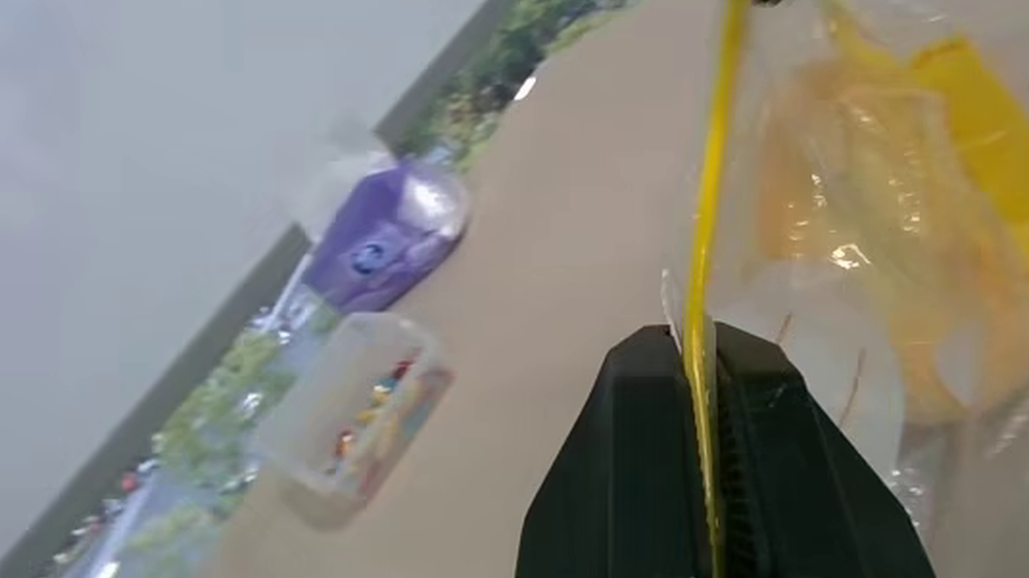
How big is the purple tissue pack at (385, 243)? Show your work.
Physical size ≈ 13.6 cm
Opposite edges: (340, 312), (437, 167)
Size in the image = sqrt((437 - 340)^2 + (312 - 167)^2) = 174 px
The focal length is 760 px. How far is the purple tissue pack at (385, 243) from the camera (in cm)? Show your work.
Depth = focal length * physical size / size in the image = 760 * 13.6 / 174 = 59.4 cm
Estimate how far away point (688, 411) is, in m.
0.073
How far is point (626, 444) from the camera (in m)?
0.069
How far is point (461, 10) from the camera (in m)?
0.863
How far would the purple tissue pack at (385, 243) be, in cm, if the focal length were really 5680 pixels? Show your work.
Depth = focal length * physical size / size in the image = 5680 * 13.6 / 174 = 444.0 cm
